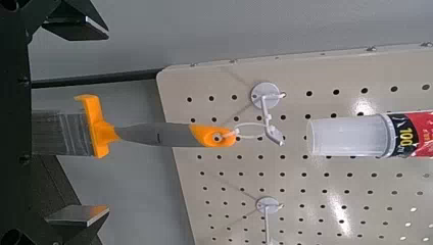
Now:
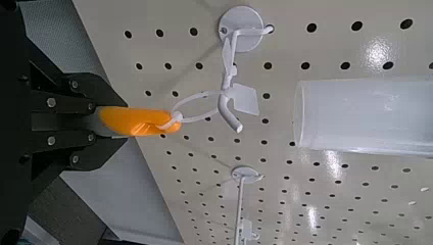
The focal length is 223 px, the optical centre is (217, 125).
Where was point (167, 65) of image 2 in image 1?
[214, 119]
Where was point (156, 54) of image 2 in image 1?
[207, 112]
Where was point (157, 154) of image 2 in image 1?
[195, 190]
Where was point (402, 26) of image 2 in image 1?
[362, 91]
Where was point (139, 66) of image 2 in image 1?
[193, 120]
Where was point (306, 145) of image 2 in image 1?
[317, 153]
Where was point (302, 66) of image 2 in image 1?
[306, 117]
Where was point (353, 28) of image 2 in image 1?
[334, 93]
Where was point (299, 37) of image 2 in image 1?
[302, 99]
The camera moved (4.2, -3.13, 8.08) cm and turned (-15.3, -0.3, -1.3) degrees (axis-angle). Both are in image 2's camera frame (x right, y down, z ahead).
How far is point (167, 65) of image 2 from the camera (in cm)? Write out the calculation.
Same point in image 1: (214, 119)
Lens distortion: small
Without the rotation = (214, 119) rotated by (15.3, 0.3, 1.3) degrees = (216, 57)
Disparity in x = 216 − 167 = 49 px
Pixels from centre = 216 − 217 = -1 px
Depth = (focal length × move right − pixels from centre × move ahead) ÷ disparity = (223 × 4.2 − (-1) × 8.08) ÷ 49 = (936.6 − (-8.08)) ÷ 49 = 944.68 ÷ 49 = 19.3 cm
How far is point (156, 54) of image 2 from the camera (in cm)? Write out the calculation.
Same point in image 1: (207, 112)
Lens distortion: small
Without the rotation = (207, 112) rotated by (15.3, 0.3, 1.3) degrees = (209, 50)
Disparity in x = 209 − 156 = 53 px
Pixels from centre = 209 − 217 = -8 px
Depth = (focal length × move right − pixels from centre × move ahead) ÷ disparity = (223 × 4.2 − (-8) × 8.08) ÷ 53 = (936.6 − (-64.64)) ÷ 53 = 1001.24 ÷ 53 = 18.9 cm
